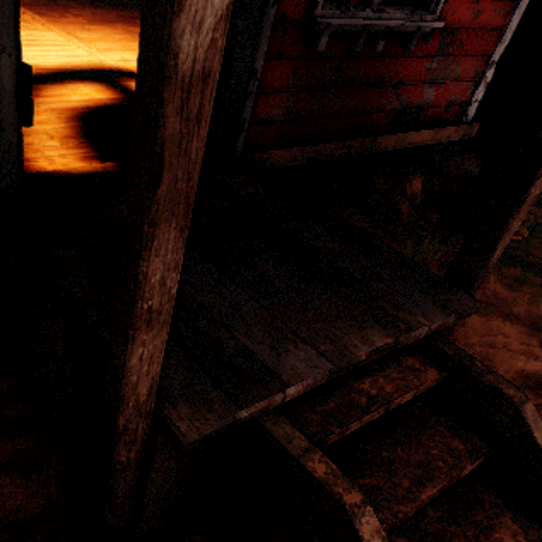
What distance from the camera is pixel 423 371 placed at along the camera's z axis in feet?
9.03

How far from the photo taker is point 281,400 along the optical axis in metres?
2.13

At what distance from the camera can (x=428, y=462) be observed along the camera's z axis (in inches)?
98.3

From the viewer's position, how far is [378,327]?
2677mm

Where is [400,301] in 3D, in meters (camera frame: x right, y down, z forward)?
(0.62, 0.18, 2.95)

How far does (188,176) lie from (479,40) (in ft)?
16.5

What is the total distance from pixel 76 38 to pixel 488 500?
5.85 m

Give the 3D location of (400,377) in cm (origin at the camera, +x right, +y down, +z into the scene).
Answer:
(58, 51, 267)

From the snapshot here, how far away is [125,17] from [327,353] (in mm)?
6618

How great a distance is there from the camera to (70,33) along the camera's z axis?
20.4 feet

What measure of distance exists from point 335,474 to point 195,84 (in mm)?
1392

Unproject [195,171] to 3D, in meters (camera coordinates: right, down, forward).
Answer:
(-0.19, -0.23, 1.35)

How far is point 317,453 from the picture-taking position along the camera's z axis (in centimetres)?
201

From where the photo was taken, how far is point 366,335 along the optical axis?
8.51 ft

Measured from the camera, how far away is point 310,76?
4.29 meters

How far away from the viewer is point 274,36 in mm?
3858
